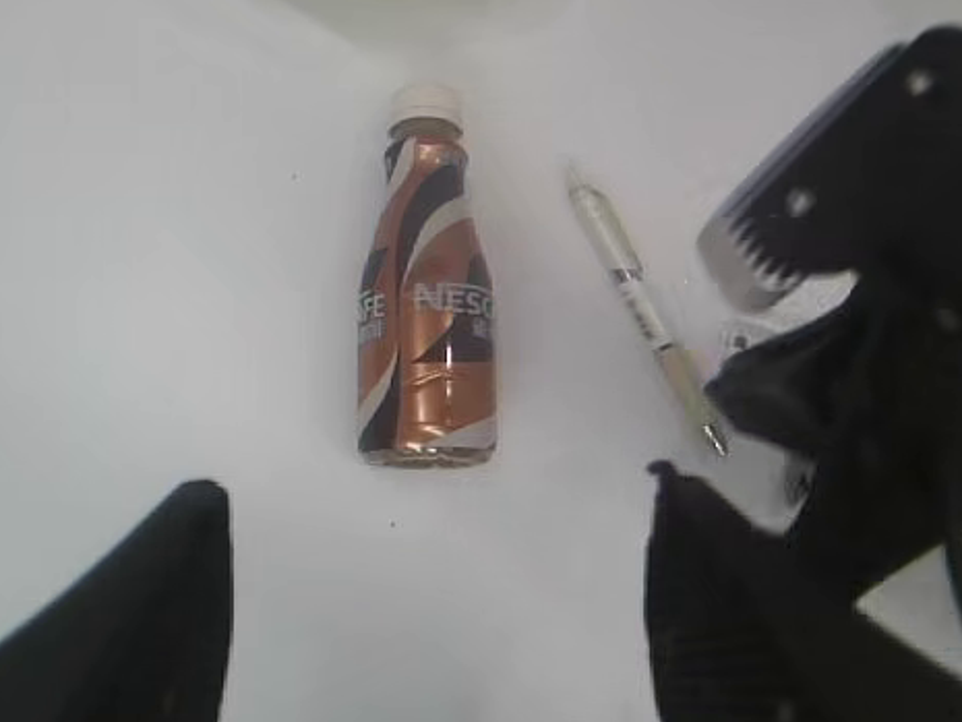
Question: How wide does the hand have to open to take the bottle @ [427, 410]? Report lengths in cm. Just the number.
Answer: 5.1

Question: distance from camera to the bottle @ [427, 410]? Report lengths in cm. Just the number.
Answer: 39.4

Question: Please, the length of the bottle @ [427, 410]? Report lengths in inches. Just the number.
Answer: 6.5

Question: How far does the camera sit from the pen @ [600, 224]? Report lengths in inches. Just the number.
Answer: 18.5

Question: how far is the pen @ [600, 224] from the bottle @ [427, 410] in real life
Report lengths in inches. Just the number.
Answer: 5.3

